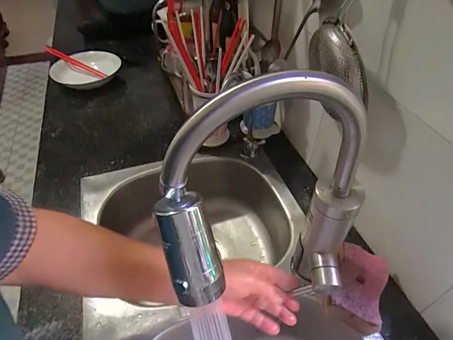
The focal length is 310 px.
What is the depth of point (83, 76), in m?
0.968
